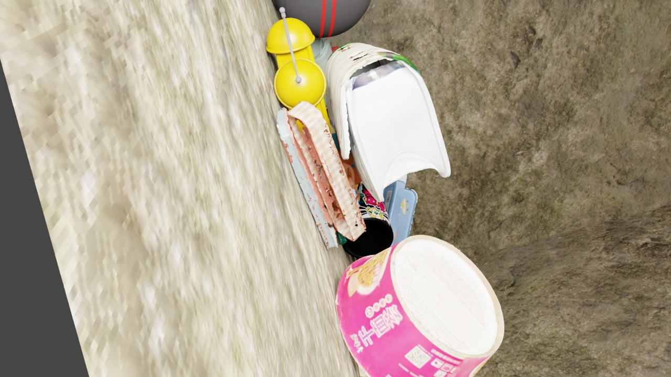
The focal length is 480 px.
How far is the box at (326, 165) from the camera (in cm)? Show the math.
Endpoints: (294, 105), (352, 240)
Real size ≈ 15.1 cm
Apparent size = √((352 − 294)² + (240 − 105)²) = 147 px
Distance = focal length × real size / apparent size = 480 × 15.1 / 147 = 49.3 cm
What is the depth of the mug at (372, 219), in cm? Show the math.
Endpoints: (367, 188), (350, 255)
Real size ≈ 11.3 cm
Apparent size = √((367 − 350)² + (255 − 188)²) = 69 px
Distance = focal length × real size / apparent size = 480 × 11.3 / 69 = 78.6 cm
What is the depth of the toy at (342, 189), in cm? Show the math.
Endpoints: (330, 153), (355, 239)
Real size ≈ 12.5 cm
Apparent size = √((355 − 330)² + (239 − 153)²) = 90 px
Distance = focal length × real size / apparent size = 480 × 12.5 / 90 = 66.7 cm
